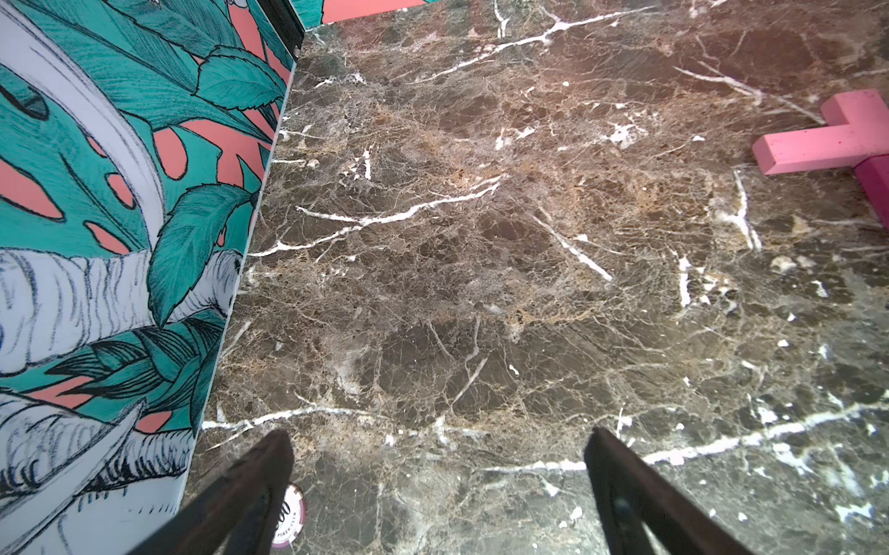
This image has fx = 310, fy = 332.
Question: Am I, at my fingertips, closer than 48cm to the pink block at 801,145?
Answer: yes

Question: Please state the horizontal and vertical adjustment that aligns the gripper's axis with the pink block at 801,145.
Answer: 29.7cm right / 5.8cm up

